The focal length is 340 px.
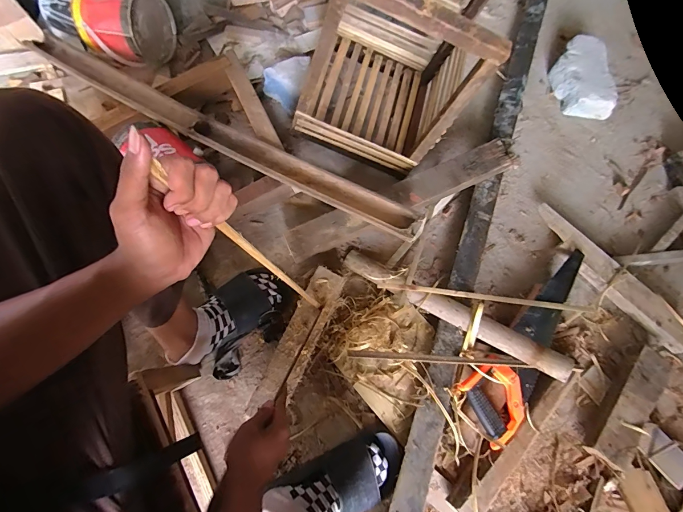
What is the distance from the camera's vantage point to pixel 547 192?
0.836 metres

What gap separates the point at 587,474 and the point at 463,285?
424mm

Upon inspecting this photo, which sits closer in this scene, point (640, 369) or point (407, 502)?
point (407, 502)

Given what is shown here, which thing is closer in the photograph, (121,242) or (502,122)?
(121,242)

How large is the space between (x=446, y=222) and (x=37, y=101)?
72.4 cm

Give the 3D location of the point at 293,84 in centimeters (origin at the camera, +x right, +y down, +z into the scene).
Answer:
(-11.7, -41.9, 83.1)

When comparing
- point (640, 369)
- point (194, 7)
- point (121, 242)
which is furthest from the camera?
point (194, 7)

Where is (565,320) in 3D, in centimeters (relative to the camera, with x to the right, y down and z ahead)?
(48.5, 13.9, 74.0)

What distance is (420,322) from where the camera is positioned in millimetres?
715

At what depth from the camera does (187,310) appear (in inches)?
23.11

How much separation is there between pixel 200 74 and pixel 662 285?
1.164 metres

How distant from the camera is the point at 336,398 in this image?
0.678 metres

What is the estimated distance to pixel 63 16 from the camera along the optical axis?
85.1cm

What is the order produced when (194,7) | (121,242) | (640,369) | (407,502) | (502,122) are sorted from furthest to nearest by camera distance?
(194,7), (502,122), (640,369), (407,502), (121,242)

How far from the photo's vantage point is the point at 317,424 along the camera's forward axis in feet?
2.189

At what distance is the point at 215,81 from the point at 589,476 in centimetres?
113.3

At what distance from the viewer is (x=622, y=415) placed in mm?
642

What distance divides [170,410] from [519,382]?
65.5cm

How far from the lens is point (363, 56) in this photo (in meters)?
0.857

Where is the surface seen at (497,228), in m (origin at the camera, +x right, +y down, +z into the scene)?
(0.369, -0.065, 0.805)

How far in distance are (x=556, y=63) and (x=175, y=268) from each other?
3.541ft

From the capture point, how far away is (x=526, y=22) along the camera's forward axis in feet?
3.103

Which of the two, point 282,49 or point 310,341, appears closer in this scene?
point 310,341
